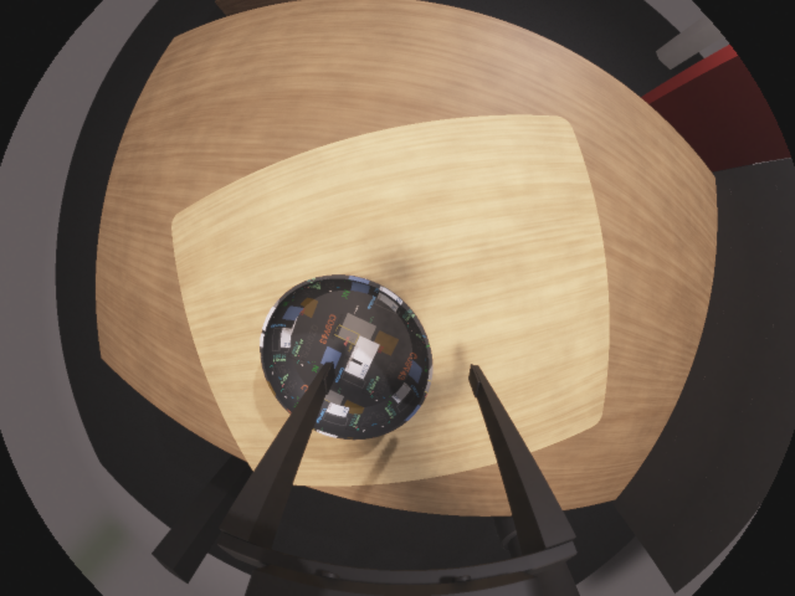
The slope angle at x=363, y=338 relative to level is 0 deg.
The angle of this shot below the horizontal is 82 deg.
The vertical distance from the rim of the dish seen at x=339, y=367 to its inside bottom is 0.030 m.
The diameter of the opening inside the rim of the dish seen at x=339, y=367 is 0.129 m.
